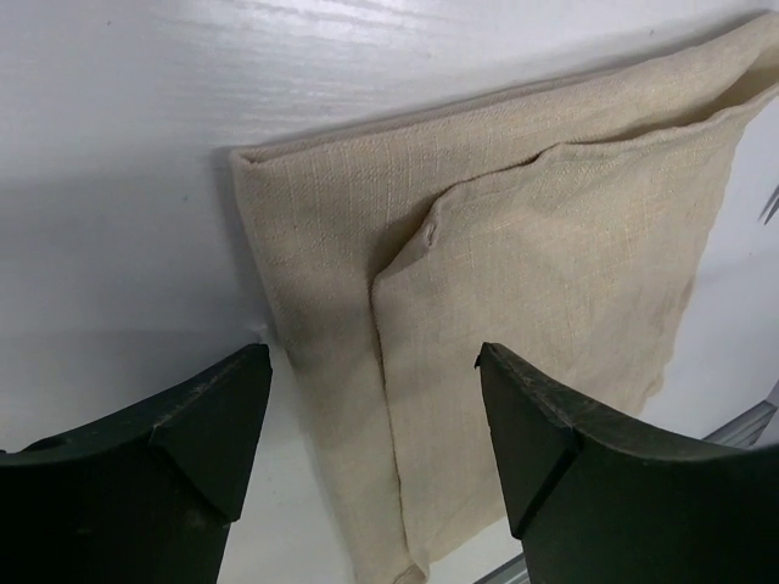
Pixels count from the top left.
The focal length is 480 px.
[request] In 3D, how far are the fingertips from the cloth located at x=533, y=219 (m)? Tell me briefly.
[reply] Around 0.082 m to the cloth.
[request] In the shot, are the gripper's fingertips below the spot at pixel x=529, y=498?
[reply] No.
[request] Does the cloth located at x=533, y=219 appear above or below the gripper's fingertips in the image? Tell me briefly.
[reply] The cloth located at x=533, y=219 appears above the gripper's fingertips in the image.
